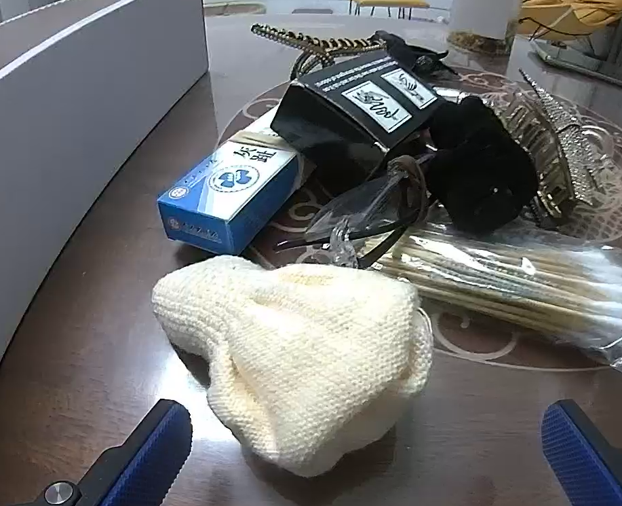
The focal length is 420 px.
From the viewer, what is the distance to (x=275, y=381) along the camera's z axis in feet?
0.356

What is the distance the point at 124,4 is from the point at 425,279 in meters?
0.258

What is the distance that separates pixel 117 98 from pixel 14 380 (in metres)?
0.186

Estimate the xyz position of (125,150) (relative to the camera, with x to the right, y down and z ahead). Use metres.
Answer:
(-0.133, -0.074, 0.271)

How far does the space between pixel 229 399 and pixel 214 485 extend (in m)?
0.044

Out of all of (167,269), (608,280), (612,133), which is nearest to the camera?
(608,280)

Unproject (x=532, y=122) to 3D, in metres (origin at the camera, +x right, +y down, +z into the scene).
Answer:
(0.126, -0.079, 0.210)

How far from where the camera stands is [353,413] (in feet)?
0.324

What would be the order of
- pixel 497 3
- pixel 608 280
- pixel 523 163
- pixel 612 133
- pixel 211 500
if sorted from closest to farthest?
pixel 211 500, pixel 608 280, pixel 523 163, pixel 612 133, pixel 497 3

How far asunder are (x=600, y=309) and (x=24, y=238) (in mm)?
273

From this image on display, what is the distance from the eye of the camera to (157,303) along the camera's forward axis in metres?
0.161

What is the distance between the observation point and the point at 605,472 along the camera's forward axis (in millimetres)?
62

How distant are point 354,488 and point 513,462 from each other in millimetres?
60

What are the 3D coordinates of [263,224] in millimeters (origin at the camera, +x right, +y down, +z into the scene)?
(-24, -14, 206)

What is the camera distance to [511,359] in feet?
0.523

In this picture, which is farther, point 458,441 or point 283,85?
point 283,85

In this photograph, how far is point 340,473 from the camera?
132mm

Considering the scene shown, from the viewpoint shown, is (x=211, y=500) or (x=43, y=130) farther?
(x=43, y=130)

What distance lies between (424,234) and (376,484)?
107 millimetres

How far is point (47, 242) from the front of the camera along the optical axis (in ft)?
0.660

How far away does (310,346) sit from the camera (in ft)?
0.359

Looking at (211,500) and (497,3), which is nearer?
(211,500)

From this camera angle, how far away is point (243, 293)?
5.30 inches
